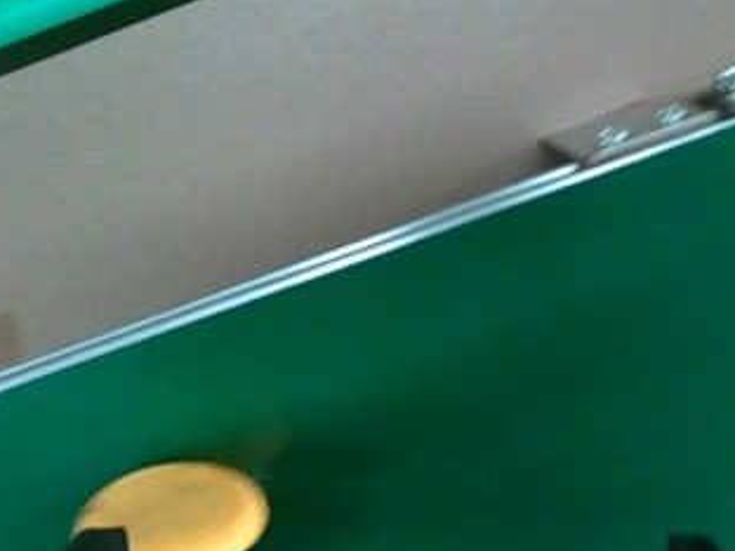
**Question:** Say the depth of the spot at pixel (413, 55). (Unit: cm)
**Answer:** around 26.6 cm

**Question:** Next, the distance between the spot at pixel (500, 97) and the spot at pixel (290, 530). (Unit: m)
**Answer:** around 0.134 m

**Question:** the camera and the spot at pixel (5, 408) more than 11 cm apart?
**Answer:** yes

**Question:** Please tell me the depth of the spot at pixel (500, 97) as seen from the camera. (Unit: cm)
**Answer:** around 26.7 cm

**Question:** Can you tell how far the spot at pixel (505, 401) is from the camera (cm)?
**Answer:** around 21.4 cm

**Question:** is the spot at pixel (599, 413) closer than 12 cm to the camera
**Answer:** no

